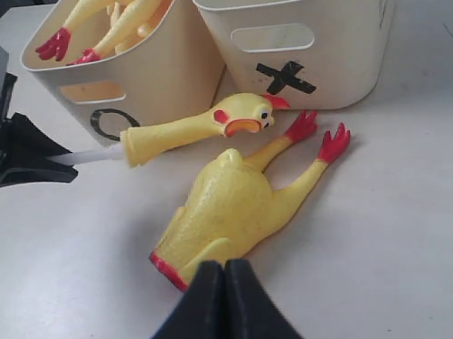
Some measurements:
I need to move sideways to line up with the yellow rubber chicken @ (231, 211), and the move is 0.010 m right.
Depth-wise, along the approach, the yellow rubber chicken @ (231, 211) lies in front of the fingers by 0.229 m.
